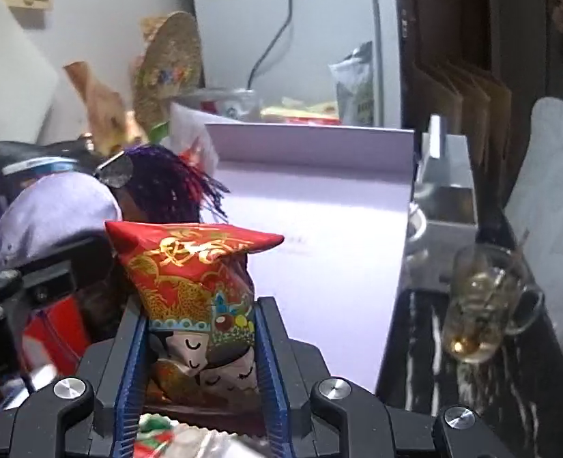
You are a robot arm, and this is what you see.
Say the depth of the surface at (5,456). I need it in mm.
58 mm
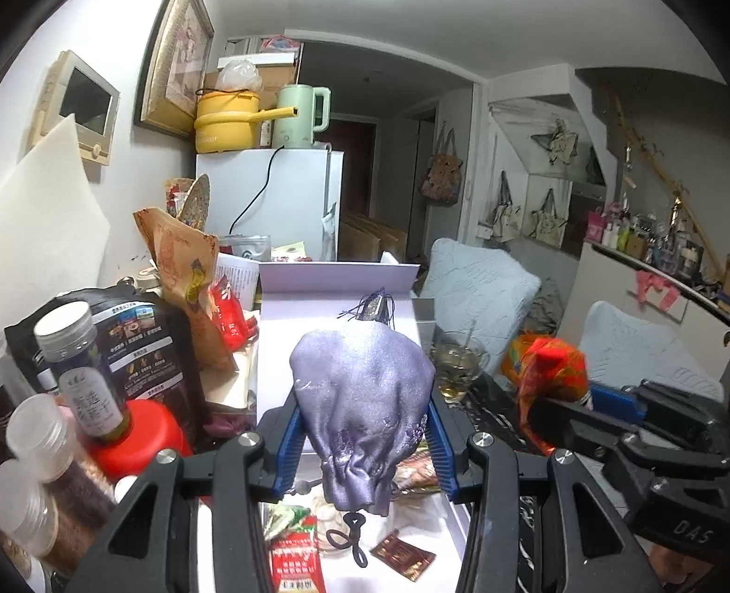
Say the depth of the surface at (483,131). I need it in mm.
1652 mm
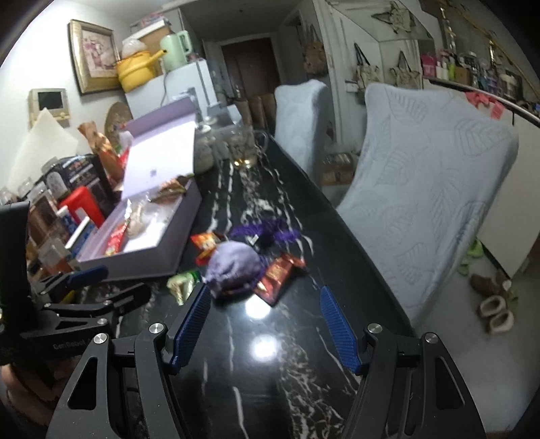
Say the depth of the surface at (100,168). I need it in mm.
445 mm
